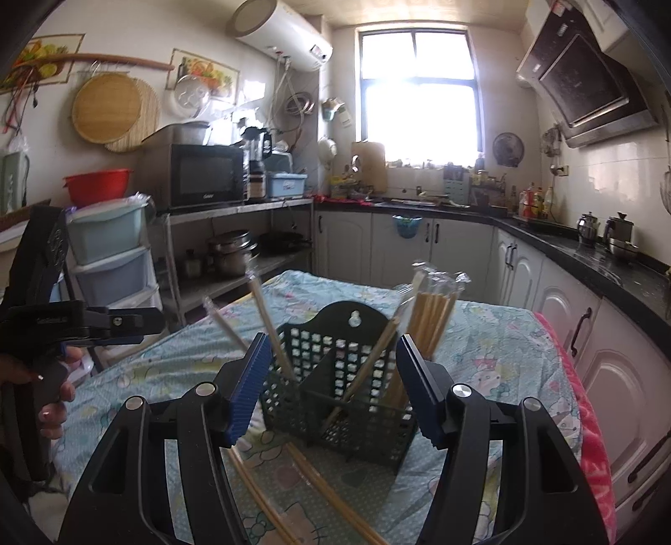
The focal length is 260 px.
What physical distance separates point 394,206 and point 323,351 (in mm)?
1483

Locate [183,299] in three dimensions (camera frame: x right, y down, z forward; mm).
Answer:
(-629, 97, 948)

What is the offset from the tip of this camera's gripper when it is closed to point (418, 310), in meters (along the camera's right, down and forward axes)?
(0.075, -0.005, 0.091)

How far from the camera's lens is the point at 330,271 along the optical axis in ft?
6.30

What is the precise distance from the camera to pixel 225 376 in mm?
82

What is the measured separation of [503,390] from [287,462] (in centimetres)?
32.2

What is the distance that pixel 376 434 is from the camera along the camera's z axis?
0.676 ft

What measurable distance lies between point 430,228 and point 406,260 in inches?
10.84

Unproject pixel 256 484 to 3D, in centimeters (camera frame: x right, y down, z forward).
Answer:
(-8.1, 21.6, 19.4)

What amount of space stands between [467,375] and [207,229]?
1.48m

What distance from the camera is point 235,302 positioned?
0.62m

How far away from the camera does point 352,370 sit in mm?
282

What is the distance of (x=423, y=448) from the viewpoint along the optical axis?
238mm

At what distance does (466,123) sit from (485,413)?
2.43 metres

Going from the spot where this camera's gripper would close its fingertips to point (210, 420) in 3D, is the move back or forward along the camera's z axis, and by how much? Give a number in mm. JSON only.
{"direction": "back", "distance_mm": 68}

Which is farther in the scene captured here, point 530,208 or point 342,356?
point 530,208

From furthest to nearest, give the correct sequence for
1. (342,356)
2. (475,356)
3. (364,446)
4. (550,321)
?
(550,321), (475,356), (342,356), (364,446)

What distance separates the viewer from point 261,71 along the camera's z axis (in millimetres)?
1449

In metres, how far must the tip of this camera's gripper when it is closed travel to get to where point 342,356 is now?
0.16

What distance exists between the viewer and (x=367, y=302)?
0.62 m

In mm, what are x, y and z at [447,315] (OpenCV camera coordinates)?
(105, 37, 220)

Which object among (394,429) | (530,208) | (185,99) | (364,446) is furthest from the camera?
(530,208)

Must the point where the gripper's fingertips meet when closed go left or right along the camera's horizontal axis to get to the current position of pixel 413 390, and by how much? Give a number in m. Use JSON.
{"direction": "right", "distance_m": 0.029}

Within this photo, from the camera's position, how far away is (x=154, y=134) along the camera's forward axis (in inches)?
30.24

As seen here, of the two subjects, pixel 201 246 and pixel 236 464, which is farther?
pixel 201 246

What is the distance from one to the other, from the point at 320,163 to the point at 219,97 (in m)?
1.02

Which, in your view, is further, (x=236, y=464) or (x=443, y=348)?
(x=443, y=348)
